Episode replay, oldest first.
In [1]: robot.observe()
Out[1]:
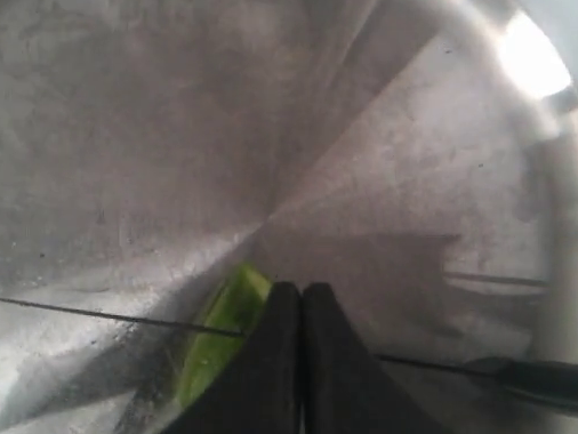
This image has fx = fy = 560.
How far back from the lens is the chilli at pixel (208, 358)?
0.164 metres

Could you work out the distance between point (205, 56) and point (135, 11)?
0.027 metres

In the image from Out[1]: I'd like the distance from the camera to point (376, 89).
0.203 metres

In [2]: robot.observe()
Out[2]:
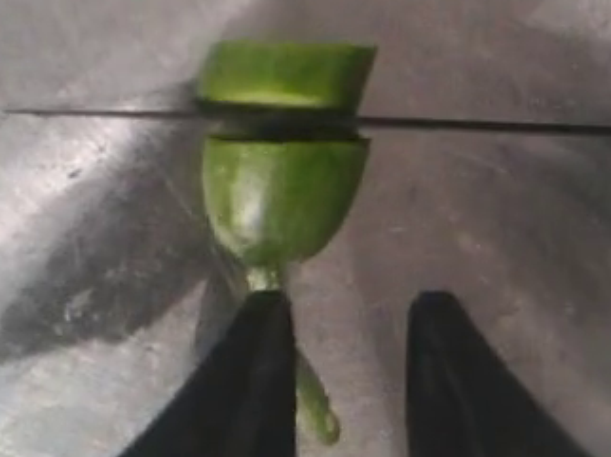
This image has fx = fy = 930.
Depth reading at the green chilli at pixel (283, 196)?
0.126 metres

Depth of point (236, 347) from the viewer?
0.102 metres

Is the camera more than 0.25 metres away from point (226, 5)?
No

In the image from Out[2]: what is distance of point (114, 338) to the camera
0.157 metres

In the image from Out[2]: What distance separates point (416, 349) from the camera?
0.107 metres

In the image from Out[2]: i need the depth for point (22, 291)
0.154 metres

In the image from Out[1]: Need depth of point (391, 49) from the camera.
0.208 metres

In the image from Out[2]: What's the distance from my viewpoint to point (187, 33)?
0.158 metres

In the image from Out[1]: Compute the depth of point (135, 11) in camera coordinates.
0.183 metres

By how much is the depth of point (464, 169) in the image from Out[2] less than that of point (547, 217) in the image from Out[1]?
0.040 metres

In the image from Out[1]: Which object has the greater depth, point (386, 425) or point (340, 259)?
Point (340, 259)

